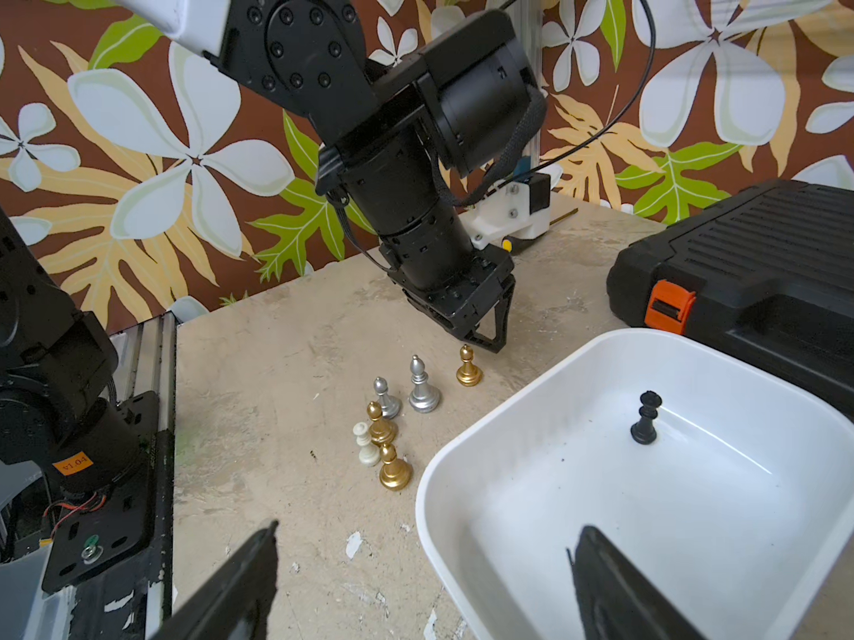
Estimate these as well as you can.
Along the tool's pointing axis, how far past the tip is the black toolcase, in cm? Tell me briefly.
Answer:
Approx. 19.1 cm.
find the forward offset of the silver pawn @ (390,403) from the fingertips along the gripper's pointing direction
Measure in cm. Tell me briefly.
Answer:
Still 23.8 cm.
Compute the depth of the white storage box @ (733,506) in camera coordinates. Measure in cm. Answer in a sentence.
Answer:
Its depth is about 25.3 cm.
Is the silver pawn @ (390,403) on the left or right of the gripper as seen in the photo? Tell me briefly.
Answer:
Easy: left.
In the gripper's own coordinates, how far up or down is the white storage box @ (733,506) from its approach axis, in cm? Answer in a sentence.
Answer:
Move the gripper 12.2 cm down.
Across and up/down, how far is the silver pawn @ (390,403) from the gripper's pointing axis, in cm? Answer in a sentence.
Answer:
Move 3.4 cm left and 13.3 cm down.
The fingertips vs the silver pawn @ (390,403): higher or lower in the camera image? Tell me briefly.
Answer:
In the camera image, the fingertips appear lower than the silver pawn @ (390,403).
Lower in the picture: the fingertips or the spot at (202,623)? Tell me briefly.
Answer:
The spot at (202,623) is lower in the picture.
